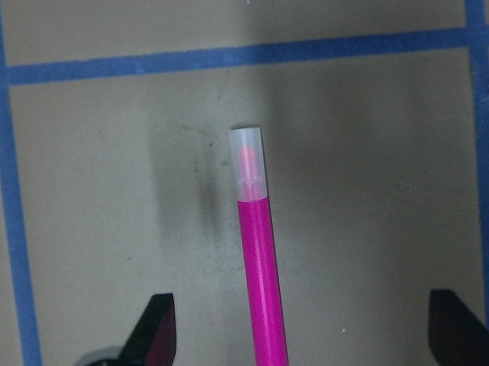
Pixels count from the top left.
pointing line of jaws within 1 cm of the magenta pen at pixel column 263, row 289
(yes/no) no
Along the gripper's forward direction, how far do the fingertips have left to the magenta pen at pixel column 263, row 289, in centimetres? 4.5 cm from the fingertips.
